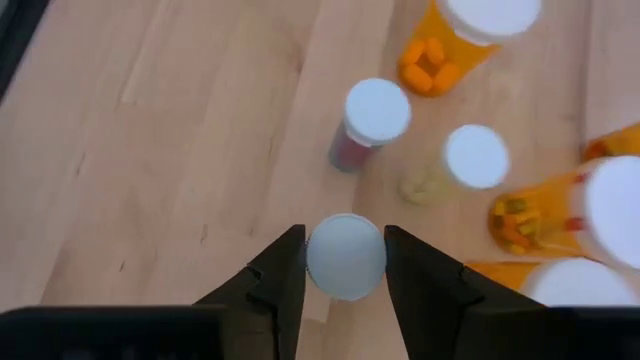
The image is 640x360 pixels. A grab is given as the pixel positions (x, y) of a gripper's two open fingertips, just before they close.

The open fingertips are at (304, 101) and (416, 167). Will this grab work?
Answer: No

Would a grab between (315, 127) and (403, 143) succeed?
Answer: Yes

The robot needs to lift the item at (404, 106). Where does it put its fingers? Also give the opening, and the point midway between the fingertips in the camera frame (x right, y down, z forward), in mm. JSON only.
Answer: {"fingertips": [[354, 198], [366, 75]], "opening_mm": 63, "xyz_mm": [21, -23, 157]}

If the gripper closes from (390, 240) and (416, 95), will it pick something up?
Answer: No

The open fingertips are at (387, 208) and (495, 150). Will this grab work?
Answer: Yes

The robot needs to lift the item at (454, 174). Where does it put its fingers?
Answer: [[443, 222], [444, 126]]

